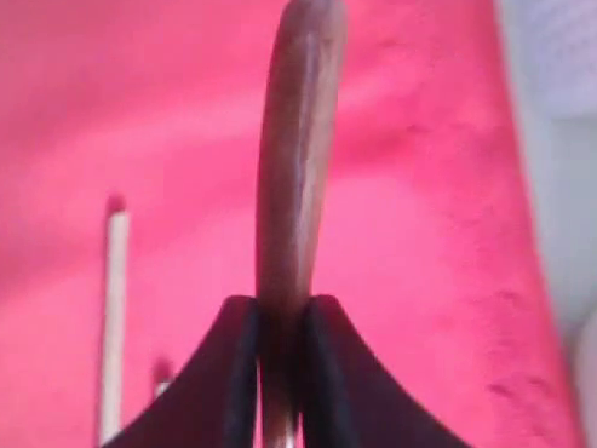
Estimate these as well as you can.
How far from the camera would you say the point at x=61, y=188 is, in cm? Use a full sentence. Measured from the camera, the point at x=61, y=188 is 21.9cm away.
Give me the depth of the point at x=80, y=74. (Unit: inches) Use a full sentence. The distance from the camera to the point at x=80, y=74 is 8.7in.
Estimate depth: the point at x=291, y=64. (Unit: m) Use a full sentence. From the viewpoint of this photo, the point at x=291, y=64 is 0.086m away.
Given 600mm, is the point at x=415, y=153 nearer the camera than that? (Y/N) Y
